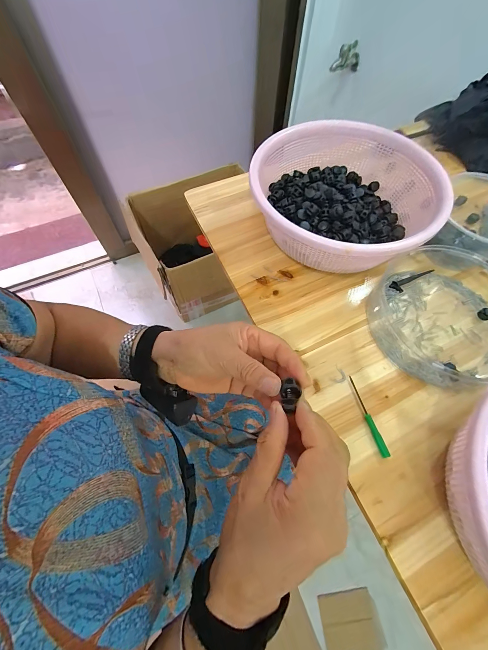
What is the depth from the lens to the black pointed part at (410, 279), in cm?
42.6
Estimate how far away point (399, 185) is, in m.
0.38
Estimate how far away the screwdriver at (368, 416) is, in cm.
33.7
